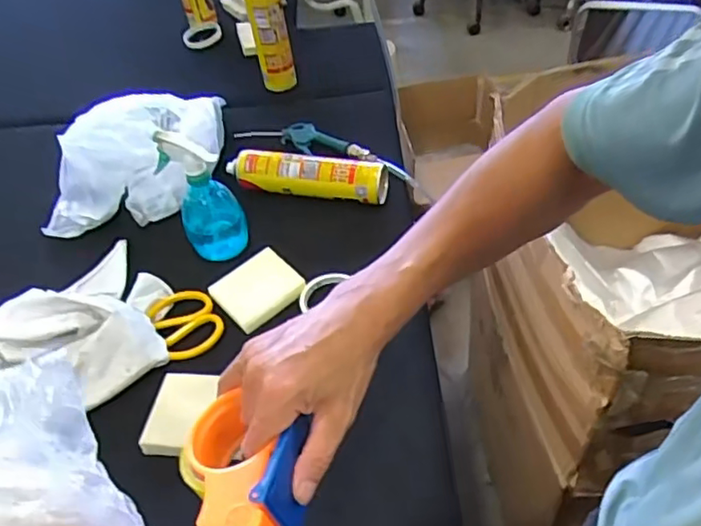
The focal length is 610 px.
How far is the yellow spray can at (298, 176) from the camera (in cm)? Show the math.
Endpoints: (227, 165), (388, 184)
Real span ≈ 26.3 cm
Span in the image = √((388 − 227)² + (184 − 165)²) = 162 px
Distance = focal length × real span / span in the image = 610 × 26.3 / 162 = 99.0 cm
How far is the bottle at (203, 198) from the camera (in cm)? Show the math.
Endpoints: (180, 134), (222, 261)
Real span ≈ 19.5 cm
Span in the image = √((222 − 180)² + (261 − 134)²) = 134 px
Distance = focal length × real span / span in the image = 610 × 19.5 / 134 = 88.8 cm
